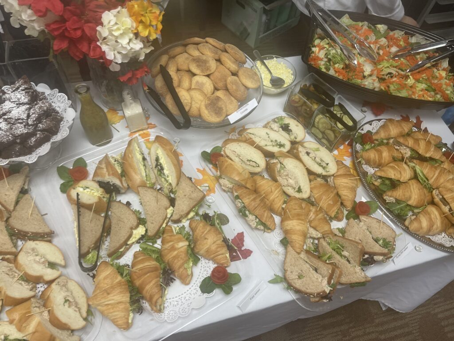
(1) How far is the black serving tongs at 102,235 from where the picture was taken? In centimetres, please.
Solution: 81.6cm
(2) Find the depth of the point at 401,36. In centimetres, please.
Solution: 124.2cm
(3) What is the distance between the camera and the croissant sandwich at 111,295? In centimetres, please.
Solution: 76.3cm
(4) I'd like to know the distance between the black serving tongs at 102,235 and the glass bottle with liquid at 93,118. In centimetres, please.
Solution: 27.4cm
(5) I'm checking: the egg salad sandwich at 166,164 further than 230cm from the camera? (Y/N)
Solution: N
(6) How far off is the glass bottle with liquid at 93,118 from whoever took this picture? In centimetres, please.
Solution: 90.6cm
(7) So how far away from us is the clear container of pickle at 333,127 in this picture? In centimetres, please.
Solution: 102.5cm
(8) distance camera the glass platter of cookies
In centimetres, please.
Solution: 99.0cm
